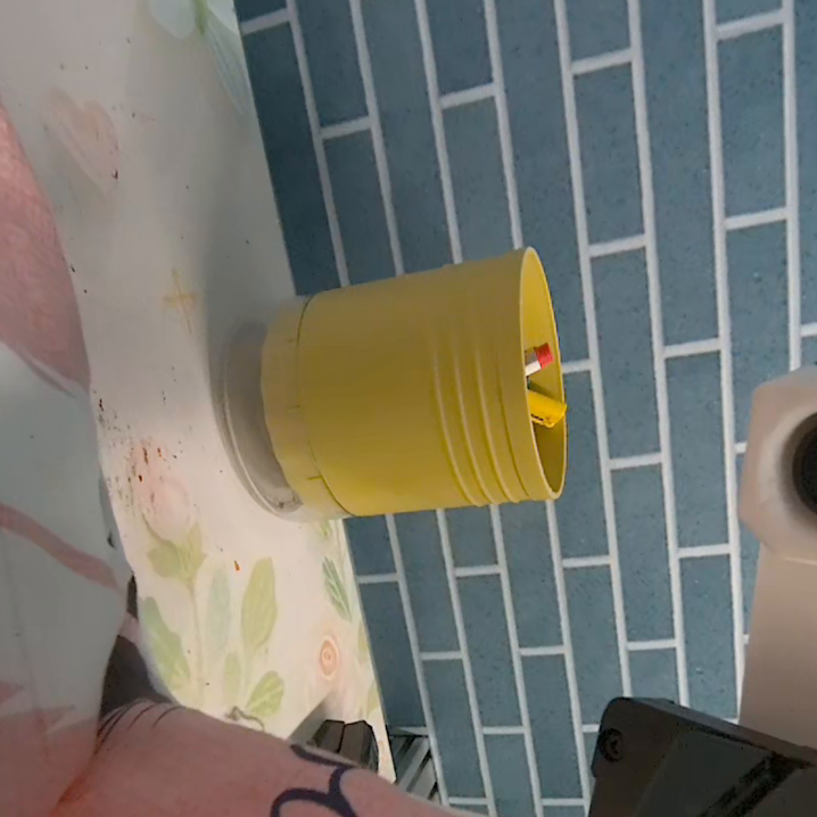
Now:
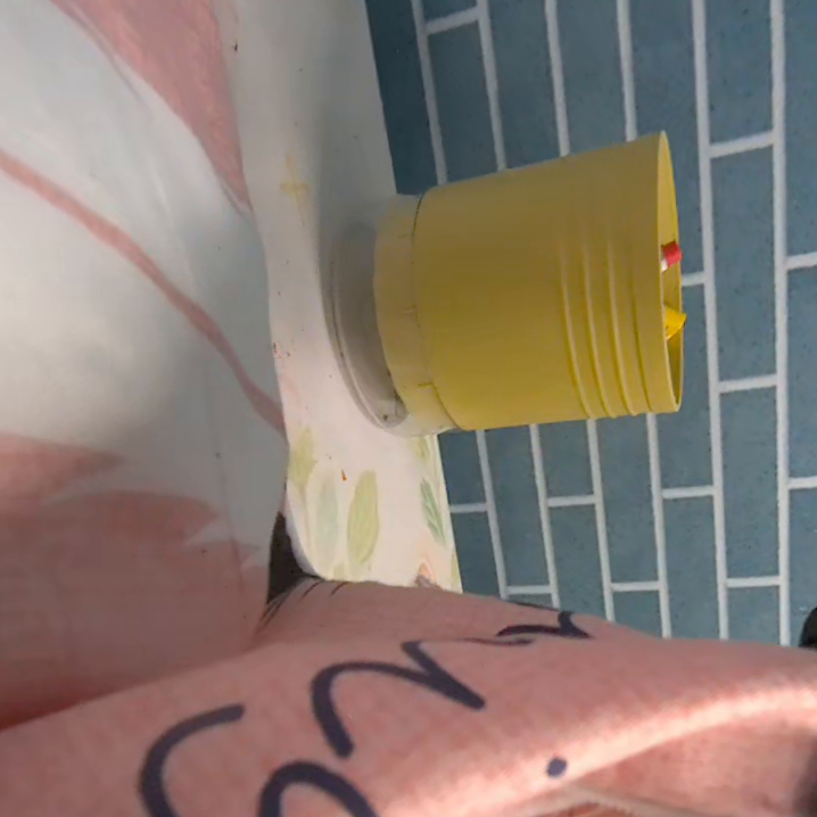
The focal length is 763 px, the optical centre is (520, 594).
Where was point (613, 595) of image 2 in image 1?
[522, 660]
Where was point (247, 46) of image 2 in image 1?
[128, 172]
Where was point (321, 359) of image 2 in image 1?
[210, 456]
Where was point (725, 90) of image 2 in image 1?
[600, 197]
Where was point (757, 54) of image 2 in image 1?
[627, 165]
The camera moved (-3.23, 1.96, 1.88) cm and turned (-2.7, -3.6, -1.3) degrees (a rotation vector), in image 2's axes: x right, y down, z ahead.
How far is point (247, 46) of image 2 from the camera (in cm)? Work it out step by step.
Same point in image 1: (128, 172)
Lens distortion: small, but non-square pixels can throw off triangulation
Estimated depth ≈ 30.5 cm
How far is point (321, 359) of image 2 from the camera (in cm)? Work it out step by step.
Same point in image 1: (210, 456)
Lens distortion: small, but non-square pixels can throw off triangulation
Estimated depth ≈ 35.3 cm
